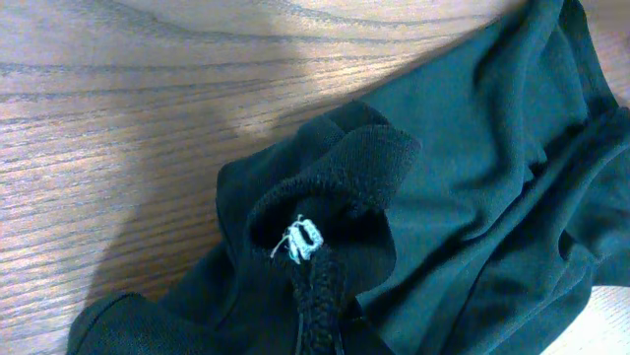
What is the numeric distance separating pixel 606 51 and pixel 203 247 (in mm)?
386

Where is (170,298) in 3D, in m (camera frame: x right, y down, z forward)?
(-0.077, 0.063, 0.167)

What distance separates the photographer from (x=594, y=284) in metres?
0.28

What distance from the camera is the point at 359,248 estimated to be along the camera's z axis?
0.365 ft

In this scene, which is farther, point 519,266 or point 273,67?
point 519,266

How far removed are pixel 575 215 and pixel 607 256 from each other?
0.05m

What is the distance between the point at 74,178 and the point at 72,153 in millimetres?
13

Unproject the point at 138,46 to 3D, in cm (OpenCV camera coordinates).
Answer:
(-9.9, -7.3, 17.5)

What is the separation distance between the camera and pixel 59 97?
164 mm

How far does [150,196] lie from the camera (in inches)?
6.96

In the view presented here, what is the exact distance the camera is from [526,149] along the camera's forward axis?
0.25 metres

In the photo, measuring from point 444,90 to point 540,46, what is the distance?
0.10 meters

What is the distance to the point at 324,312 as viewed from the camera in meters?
0.07

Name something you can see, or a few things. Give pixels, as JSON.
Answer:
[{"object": "small white thread tuft", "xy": [303, 237]}]

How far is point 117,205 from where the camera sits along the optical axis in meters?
0.17

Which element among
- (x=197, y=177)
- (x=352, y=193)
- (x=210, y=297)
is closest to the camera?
(x=352, y=193)

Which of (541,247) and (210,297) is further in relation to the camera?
(541,247)

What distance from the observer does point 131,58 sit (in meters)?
0.17
